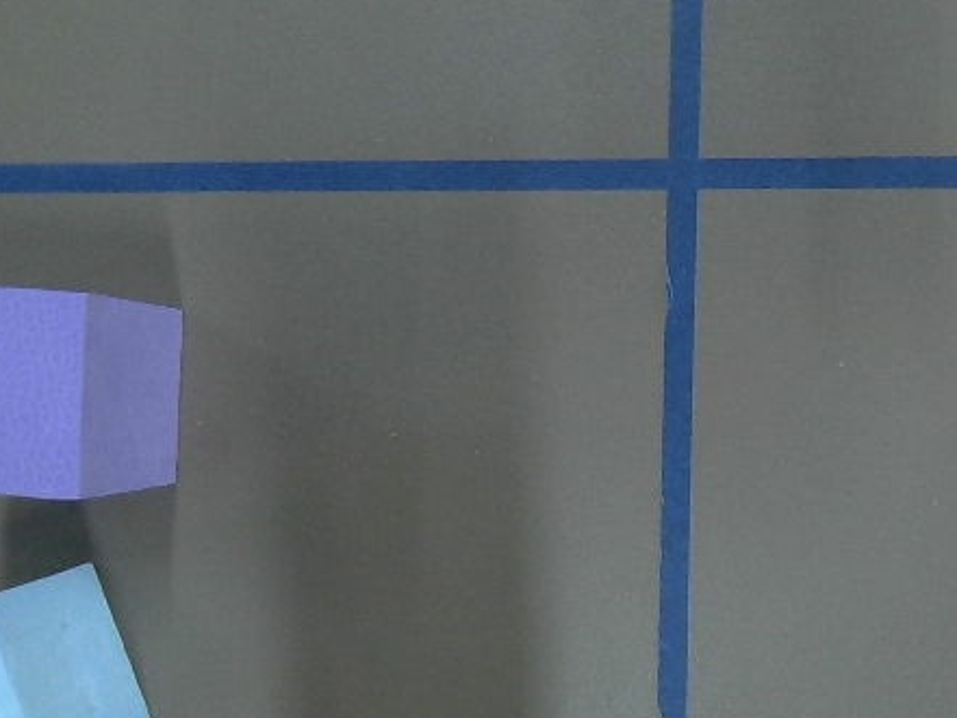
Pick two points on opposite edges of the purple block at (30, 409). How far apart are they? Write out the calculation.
Physical size ≈ 6.1 cm
Opposite edges: (25, 498), (39, 288)
Apparent size = sqrt((39 - 25)^2 + (498 - 288)^2) = 210 px
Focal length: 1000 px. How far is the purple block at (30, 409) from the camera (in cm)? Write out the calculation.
Distance from the camera = focal length * physical size / apparent size = 1000 * 6.1 / 210 = 29.0 cm
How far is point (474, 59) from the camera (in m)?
0.334
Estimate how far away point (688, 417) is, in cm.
33.7
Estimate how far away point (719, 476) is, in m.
0.338
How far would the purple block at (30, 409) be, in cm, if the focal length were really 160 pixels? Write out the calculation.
Distance from the camera = focal length * physical size / apparent size = 160 * 6.1 / 210 = 4.6 cm
